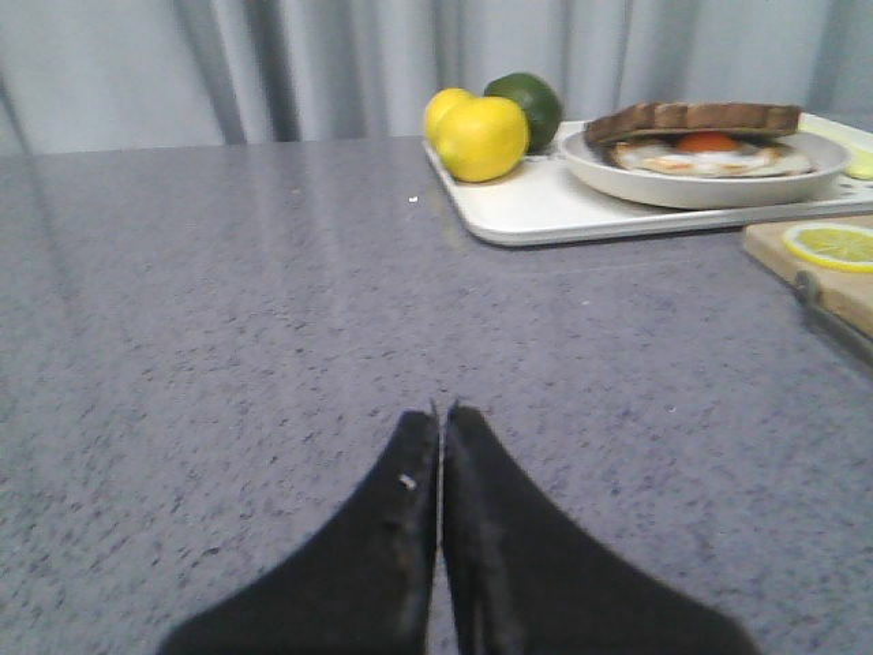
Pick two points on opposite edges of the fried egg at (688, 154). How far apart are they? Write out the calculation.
Physical size ≈ 13.9 cm
Edges: (609, 154), (804, 154)
Size in pixels = 804 - 609 = 195 px
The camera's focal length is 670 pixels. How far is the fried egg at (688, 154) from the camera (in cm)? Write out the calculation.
Distance = focal length · physical size / size in pixels = 670 · 13.9 / 195 = 47.8 cm
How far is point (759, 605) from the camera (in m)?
0.188
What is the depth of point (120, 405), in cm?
28.5
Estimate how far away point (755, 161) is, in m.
0.470
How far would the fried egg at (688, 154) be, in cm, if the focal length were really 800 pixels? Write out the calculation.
Distance = focal length · physical size / size in pixels = 800 · 13.9 / 195 = 57.0 cm
